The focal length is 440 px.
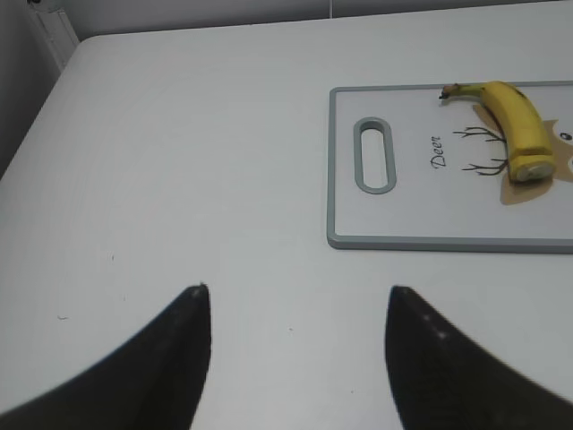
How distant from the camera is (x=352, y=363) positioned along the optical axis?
33.6 centimetres

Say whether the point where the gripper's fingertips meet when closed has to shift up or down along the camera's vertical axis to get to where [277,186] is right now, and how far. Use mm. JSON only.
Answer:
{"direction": "up", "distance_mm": 47}

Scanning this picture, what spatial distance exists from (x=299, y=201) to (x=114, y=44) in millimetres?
427

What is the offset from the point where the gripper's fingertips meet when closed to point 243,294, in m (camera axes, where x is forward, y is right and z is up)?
(0.261, -0.042, -0.049)

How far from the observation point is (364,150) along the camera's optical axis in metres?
0.475

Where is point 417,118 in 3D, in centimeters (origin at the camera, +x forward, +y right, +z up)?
(49.5, 14.5, 9.2)

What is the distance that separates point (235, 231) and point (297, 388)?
157 millimetres

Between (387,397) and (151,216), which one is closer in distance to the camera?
(387,397)

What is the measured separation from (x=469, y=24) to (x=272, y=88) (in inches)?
11.40

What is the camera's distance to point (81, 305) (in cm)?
39.0

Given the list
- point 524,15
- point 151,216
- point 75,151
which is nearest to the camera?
point 151,216

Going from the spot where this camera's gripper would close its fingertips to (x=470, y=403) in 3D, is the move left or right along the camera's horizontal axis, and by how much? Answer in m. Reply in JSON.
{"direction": "right", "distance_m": 0.026}

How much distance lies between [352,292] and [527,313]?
0.447ft

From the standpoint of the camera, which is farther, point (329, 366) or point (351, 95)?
point (351, 95)

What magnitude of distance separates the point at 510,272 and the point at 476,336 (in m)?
0.068

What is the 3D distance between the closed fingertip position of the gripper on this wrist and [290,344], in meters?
0.243

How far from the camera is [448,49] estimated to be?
577mm

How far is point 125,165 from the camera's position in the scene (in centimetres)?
49.8

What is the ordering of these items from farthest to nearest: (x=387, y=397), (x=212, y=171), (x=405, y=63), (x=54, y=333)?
(x=405, y=63), (x=212, y=171), (x=54, y=333), (x=387, y=397)

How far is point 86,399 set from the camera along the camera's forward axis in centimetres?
6.8

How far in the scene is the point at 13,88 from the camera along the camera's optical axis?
0.600m

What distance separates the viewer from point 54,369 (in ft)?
1.168

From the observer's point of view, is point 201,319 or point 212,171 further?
point 212,171

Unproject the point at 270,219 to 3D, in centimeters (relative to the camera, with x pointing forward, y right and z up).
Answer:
(43.0, -1.7, -1.9)

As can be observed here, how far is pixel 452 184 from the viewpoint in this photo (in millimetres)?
430

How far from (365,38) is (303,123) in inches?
7.48

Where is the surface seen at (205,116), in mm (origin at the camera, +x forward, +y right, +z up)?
(540, -102, 103)
